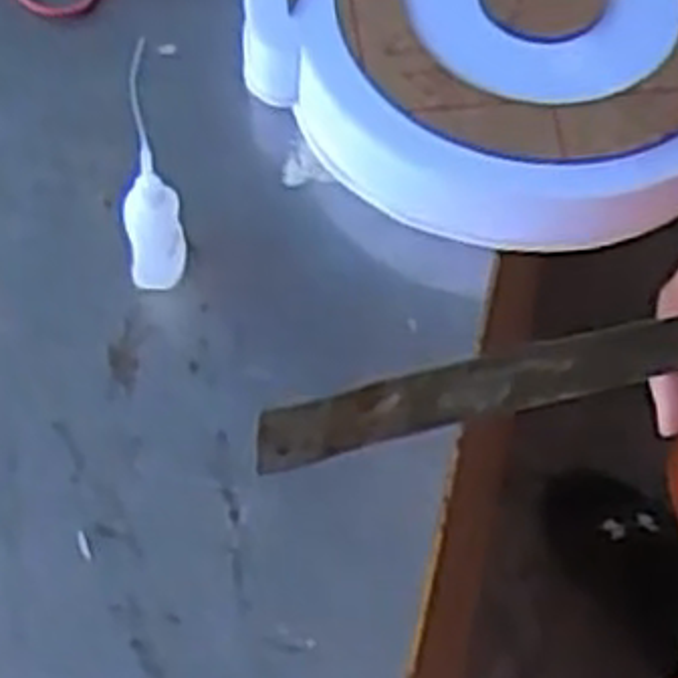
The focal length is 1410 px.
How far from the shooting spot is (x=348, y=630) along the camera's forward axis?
0.70m

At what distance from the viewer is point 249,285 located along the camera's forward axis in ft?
2.62

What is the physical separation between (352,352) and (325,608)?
152mm

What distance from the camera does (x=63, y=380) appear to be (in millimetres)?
757

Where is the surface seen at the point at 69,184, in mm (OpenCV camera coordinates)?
(-161, -92, 828)

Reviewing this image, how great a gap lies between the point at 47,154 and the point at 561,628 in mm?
750

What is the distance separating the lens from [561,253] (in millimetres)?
809

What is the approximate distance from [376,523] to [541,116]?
0.793ft

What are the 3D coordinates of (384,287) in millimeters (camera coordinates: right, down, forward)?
(26, -30, 822)

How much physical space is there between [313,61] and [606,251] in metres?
0.20

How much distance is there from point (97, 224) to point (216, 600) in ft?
0.77

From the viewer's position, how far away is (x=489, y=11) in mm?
816

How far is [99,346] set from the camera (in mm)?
765

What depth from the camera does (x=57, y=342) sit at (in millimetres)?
768

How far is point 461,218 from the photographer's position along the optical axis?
0.80 m

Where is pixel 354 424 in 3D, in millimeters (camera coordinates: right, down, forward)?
(5, 28, 464)

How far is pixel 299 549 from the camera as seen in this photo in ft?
2.36

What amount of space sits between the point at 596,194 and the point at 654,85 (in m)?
0.07
